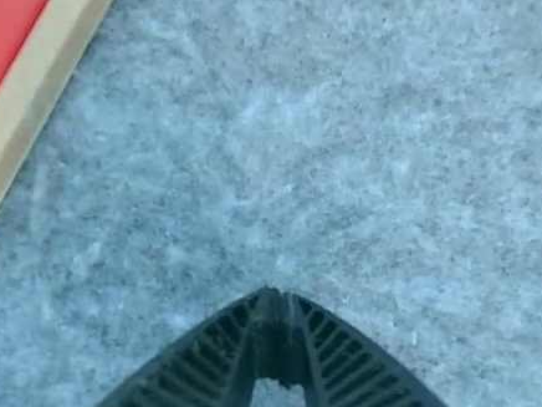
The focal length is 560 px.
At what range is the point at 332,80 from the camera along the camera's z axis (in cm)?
14.4

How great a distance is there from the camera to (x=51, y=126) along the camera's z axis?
154mm

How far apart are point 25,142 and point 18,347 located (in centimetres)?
5.2

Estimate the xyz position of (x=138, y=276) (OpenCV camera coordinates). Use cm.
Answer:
(-3.3, 1.8, 14.4)

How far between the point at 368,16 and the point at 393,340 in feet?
0.271

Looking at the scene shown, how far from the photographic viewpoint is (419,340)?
0.429ft

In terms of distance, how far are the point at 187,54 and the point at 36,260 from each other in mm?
66

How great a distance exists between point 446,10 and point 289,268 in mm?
78

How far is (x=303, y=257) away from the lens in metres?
0.138

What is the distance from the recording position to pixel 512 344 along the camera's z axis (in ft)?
0.419

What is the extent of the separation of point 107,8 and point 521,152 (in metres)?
0.115

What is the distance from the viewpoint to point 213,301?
14.0 centimetres

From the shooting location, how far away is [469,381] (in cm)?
12.8

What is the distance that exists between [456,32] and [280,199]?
6.2 cm

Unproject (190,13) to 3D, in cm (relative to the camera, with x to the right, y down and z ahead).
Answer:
(-2.1, -5.1, 15.3)

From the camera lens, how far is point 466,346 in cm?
12.9

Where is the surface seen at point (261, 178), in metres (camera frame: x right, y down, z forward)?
(-0.002, -0.006, 0.142)

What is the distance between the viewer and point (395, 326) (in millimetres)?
132
